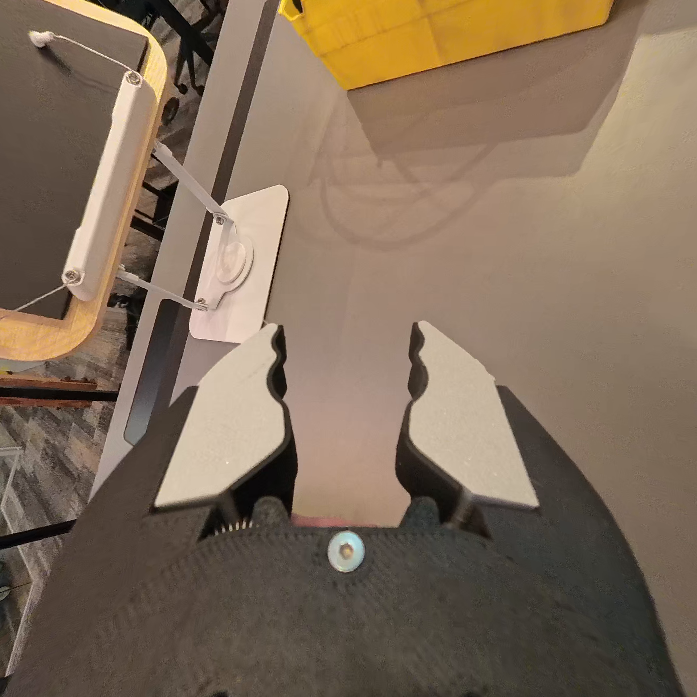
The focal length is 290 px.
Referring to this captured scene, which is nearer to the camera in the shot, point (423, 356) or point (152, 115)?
point (423, 356)

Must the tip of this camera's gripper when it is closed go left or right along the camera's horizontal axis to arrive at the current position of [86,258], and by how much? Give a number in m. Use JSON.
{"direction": "left", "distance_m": 0.220}

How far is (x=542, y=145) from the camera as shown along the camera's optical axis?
0.783 feet

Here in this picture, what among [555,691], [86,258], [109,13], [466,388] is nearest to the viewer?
[555,691]

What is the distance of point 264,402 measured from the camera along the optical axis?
0.08 meters

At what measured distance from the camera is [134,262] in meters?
2.37

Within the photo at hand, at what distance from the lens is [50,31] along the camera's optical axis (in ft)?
0.88

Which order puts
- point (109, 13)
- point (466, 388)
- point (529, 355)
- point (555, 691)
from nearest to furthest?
point (555, 691)
point (466, 388)
point (529, 355)
point (109, 13)

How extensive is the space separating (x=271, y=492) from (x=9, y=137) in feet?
1.29

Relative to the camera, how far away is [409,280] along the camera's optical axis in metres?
0.28

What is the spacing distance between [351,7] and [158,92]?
7.96 inches

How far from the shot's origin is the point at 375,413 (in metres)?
0.27

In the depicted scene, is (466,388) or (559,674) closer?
(559,674)

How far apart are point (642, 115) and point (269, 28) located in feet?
1.99

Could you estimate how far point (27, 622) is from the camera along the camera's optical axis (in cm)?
211.1

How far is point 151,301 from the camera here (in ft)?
1.82

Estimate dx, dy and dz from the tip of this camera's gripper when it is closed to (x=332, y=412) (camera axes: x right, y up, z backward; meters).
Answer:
(-0.017, -0.075, -0.153)

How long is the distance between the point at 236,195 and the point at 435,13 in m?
0.34

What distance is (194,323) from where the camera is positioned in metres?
0.45

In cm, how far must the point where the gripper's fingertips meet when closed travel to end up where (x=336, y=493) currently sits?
20.0

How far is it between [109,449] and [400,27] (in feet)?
2.42

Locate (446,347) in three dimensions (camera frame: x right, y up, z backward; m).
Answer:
(0.036, 0.000, -0.107)

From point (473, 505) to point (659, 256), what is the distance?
0.771 feet

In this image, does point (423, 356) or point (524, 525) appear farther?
point (423, 356)

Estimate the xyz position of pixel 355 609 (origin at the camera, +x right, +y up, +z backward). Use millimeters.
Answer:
(1, -38, -43)

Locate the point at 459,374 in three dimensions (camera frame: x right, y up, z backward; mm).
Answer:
(35, -8, -94)

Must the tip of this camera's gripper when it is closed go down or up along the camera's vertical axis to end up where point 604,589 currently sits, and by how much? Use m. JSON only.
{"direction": "down", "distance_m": 0.050}
